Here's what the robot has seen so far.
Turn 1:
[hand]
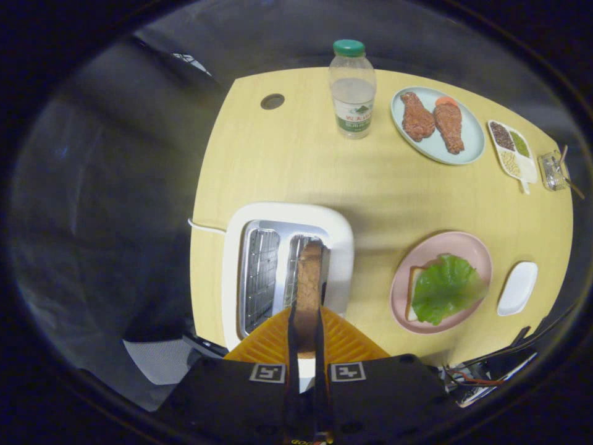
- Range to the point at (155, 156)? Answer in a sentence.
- In camera coordinates, the point at (155, 156) has a depth of 457 millimetres.
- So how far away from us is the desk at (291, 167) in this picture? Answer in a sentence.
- In this image, the depth of the desk at (291, 167) is roughly 373 millimetres.
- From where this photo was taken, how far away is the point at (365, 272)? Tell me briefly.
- The camera depth at the point at (365, 272) is 324 millimetres.
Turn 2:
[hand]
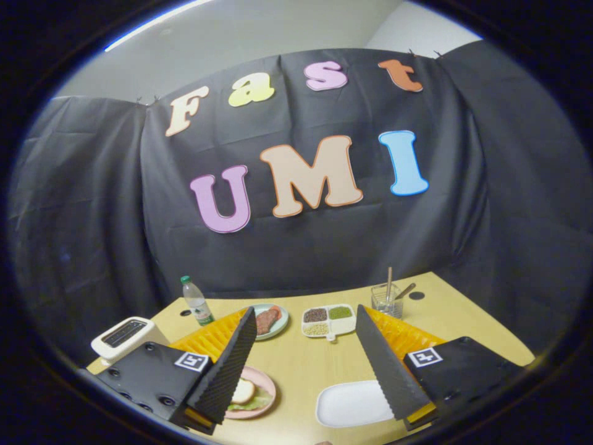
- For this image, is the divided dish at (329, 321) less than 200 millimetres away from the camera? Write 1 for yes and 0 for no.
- 0
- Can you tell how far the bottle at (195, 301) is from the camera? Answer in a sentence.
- The distance between the lens and the bottle at (195, 301) is 515 millimetres.
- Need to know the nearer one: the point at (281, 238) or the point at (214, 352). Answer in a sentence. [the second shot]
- Comparing how far the point at (281, 238) and the point at (214, 352) are from the camera, the nearer is the point at (214, 352).
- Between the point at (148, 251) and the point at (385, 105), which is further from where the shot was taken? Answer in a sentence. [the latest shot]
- Of the pair the point at (385, 105) and the point at (148, 251), the one farther out is the point at (148, 251).
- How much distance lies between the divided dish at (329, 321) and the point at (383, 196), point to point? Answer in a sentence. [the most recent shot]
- The actual distance between the divided dish at (329, 321) and the point at (383, 196) is close to 559 millimetres.
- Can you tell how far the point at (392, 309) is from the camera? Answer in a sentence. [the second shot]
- Looking through the camera, the point at (392, 309) is about 450 millimetres away.
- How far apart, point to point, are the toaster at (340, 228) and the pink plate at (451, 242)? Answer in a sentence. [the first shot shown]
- The vector from the toaster at (340, 228) to the pink plate at (451, 242) has a length of 247 millimetres.
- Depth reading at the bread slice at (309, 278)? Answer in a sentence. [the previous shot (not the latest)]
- The estimated depth of the bread slice at (309, 278) from the camera is 124 millimetres.
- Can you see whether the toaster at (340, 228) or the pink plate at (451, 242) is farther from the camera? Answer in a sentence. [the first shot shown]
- Of the two, the toaster at (340, 228) and the pink plate at (451, 242), the farther is the pink plate.
